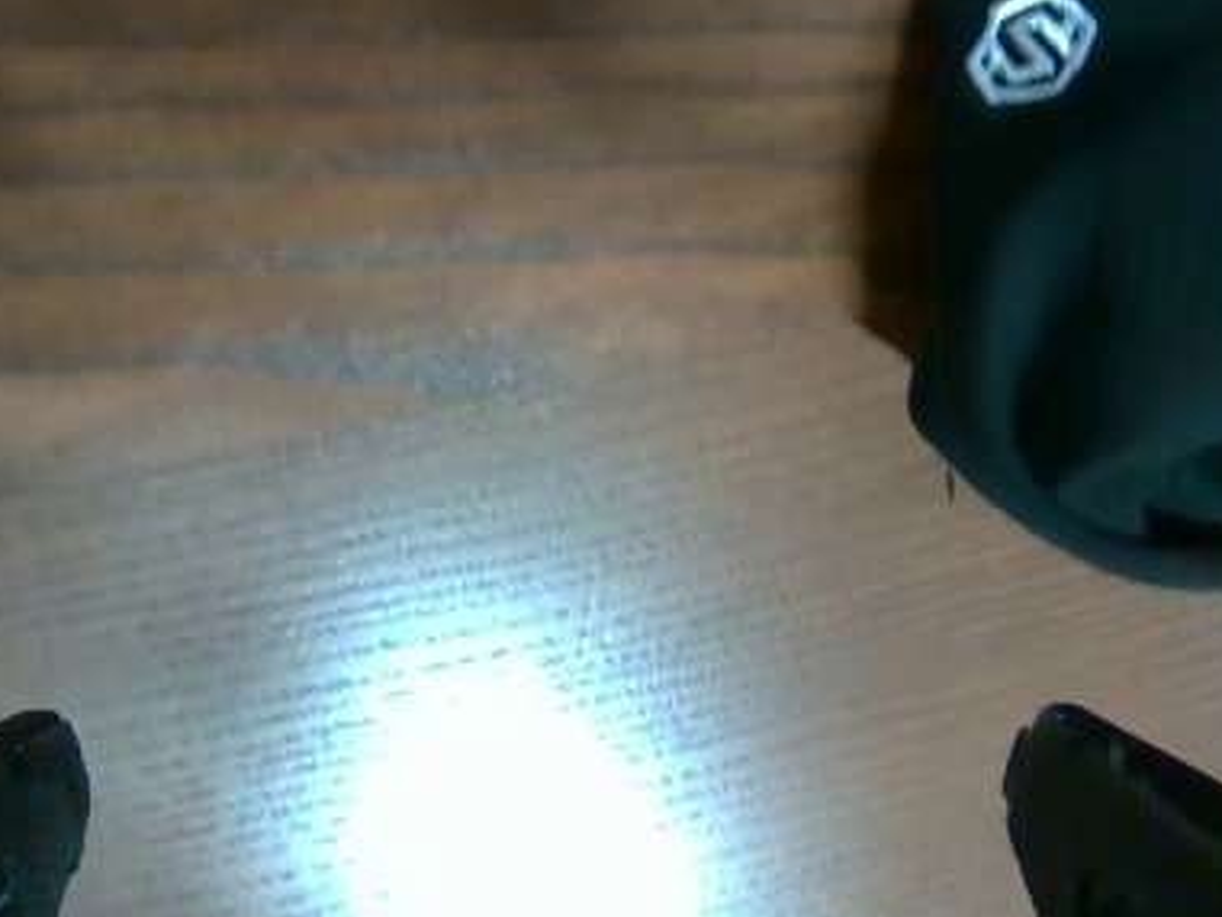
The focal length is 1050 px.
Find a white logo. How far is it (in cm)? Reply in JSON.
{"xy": [1040, 33], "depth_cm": 16.3}
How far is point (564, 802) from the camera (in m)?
0.194
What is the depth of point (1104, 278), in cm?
15.8
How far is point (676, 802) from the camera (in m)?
0.199
